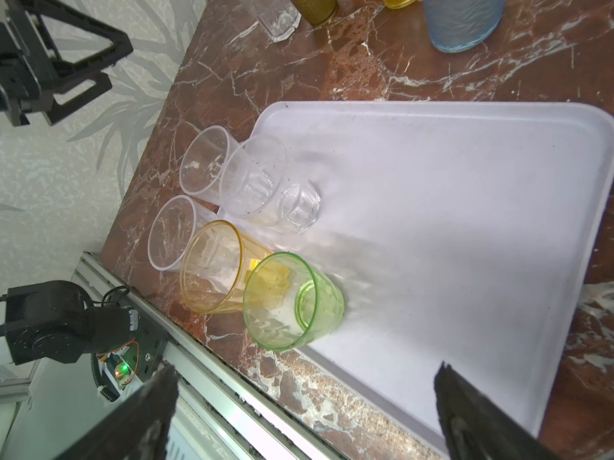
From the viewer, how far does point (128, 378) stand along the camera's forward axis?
387mm

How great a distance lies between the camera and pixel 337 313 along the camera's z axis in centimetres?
24.1

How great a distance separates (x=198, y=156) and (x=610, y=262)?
0.387 m

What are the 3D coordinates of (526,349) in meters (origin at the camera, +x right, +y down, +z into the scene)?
(0.158, 0.081, 0.188)

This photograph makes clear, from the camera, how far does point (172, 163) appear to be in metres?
0.524

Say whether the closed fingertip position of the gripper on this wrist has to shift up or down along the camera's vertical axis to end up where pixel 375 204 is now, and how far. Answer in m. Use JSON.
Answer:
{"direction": "up", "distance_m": 0.076}

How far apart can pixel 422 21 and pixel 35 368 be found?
3.113ft

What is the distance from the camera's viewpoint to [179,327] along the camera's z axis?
383mm

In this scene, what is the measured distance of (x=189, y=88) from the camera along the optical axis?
57.8 cm

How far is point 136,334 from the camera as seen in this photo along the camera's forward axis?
405mm

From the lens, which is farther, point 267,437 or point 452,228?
point 267,437

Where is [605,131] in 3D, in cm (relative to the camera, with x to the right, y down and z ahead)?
(22.0, -6.8, 19.6)

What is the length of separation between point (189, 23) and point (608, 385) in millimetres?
969

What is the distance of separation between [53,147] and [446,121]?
2.416 ft

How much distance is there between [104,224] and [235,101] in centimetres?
46.0

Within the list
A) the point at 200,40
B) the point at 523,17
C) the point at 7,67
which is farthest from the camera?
the point at 200,40

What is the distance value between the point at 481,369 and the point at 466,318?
0.035 meters

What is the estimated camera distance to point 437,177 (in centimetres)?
25.3

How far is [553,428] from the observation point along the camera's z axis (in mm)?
173

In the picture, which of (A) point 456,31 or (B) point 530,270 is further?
(A) point 456,31

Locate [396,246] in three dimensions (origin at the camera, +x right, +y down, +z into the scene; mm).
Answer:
(87, 15, 254)

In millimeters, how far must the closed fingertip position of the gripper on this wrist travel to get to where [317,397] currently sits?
189

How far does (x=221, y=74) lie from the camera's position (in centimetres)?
52.4

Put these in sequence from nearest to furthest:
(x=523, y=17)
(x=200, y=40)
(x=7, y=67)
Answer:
1. (x=7, y=67)
2. (x=523, y=17)
3. (x=200, y=40)

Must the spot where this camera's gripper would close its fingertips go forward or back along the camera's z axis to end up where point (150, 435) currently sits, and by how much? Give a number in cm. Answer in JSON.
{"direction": "back", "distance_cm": 1.7}

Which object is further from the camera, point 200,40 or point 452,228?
point 200,40

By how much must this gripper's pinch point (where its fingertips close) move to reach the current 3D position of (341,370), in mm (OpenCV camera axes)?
(35, 74, 151)
